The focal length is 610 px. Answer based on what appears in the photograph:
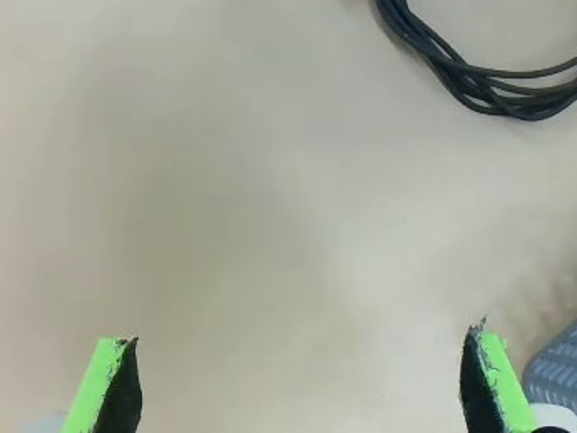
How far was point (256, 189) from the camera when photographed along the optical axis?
13.22 inches

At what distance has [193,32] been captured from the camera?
0.345 m

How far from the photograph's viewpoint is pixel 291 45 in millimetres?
345

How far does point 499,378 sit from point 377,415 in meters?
0.227

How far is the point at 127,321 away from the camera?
0.327 metres

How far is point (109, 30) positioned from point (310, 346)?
0.220m

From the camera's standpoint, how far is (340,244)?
1.094 ft

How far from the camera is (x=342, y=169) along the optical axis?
338 mm

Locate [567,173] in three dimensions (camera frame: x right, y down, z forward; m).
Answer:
(0.170, -0.025, 0.340)

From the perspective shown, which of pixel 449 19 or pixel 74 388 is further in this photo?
pixel 449 19

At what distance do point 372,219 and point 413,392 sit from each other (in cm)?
10.0

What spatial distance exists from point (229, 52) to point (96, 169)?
0.340ft

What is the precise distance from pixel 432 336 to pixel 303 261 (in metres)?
0.084

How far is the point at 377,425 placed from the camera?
0.323 meters

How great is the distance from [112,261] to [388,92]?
185mm

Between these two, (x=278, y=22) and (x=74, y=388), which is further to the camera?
(x=278, y=22)

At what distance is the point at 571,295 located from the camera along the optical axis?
33.3cm

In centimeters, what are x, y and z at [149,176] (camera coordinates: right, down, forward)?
(-7.9, -2.2, 33.6)

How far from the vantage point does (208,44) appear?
1.130 ft

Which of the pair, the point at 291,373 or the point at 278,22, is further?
the point at 278,22

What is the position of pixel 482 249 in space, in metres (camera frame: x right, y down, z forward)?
(0.111, 0.020, 0.335)
